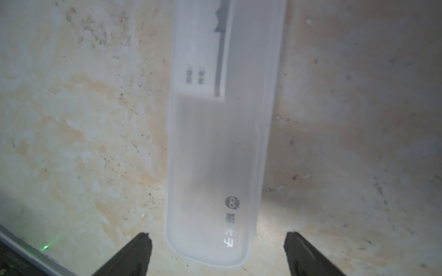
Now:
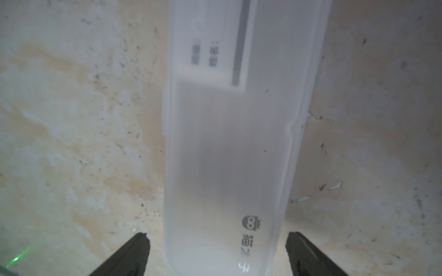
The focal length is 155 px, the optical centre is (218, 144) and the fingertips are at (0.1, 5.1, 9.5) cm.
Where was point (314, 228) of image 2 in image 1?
[291, 213]
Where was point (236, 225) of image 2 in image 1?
[220, 205]
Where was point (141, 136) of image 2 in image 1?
[151, 137]
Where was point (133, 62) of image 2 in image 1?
[147, 83]
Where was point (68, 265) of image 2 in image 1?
[89, 248]
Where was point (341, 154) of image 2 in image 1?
[308, 149]
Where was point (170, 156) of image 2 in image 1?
[172, 152]
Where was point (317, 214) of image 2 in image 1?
[293, 201]
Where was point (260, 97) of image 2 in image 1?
[236, 105]
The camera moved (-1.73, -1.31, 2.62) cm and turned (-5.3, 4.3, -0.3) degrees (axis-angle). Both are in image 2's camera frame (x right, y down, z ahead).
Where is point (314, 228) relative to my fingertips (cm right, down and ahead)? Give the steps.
In image 1: (291, 213)
Lens distortion: small
Corrected for the turn = (291, 213) rotated by (5.3, -4.3, 0.3) degrees = (275, 195)
Disparity in x = 275 - 314 = -39 px
Pixels from centre = 275 - 218 = 57 px
Depth = (focal length · move right - pixels from centre · move ahead) / disparity = (155 · (-1.73) - 57 · 2.62) / (-39) = (-268.15 - 149.34) / (-39) = -417.49 / (-39) = 10.7 cm
Right of the camera ≈ 6.6 cm
Down from the camera ≈ 5.4 cm
From the fingertips = (right, down, depth) - fingertips = (6.6, 5.4, 10.7) - (0.1, 5.1, 9.5) = (6.5, 0.3, 1.2) cm
Between the fingers? no
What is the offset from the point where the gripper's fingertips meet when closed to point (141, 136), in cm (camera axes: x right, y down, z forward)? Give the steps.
In image 1: (151, 137)
Lens distortion: small
Corrected for the turn = (151, 137) rotated by (5.3, -4.3, 0.3) degrees = (136, 122)
Disparity in y = 122 - 136 = -14 px
Pixels from centre = 122 - 144 = -22 px
Depth = (focal length · move down - pixels from centre · move ahead) / disparity = (155 · (-1.31) - (-22) · 2.62) / (-14) = (-203.05 - (-57.64)) / (-14) = -145.41 / (-14) = 10.4 cm
Right of the camera = (x - centre x) · depth / focal length = (141 - 218) · 10.4 / 155 = -5.2 cm
Down from the camera = (y - centre y) · depth / focal length = (136 - 144) · 10.4 / 155 = -0.5 cm
From the fingertips = (right, down, depth) - fingertips = (-5.2, -0.5, 10.4) - (0.1, 5.1, 9.5) = (-5.3, -5.6, 0.9) cm
Between the fingers? no
